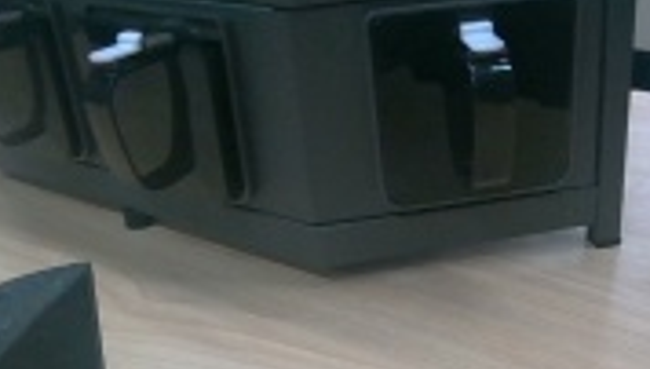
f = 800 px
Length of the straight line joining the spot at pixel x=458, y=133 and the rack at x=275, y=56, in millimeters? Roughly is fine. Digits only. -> 81
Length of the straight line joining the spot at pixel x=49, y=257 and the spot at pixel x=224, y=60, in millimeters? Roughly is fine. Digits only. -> 158
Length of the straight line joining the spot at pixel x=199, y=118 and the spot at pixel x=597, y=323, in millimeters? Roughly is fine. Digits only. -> 196
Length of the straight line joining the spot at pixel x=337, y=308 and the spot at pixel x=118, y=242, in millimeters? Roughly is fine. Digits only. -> 144
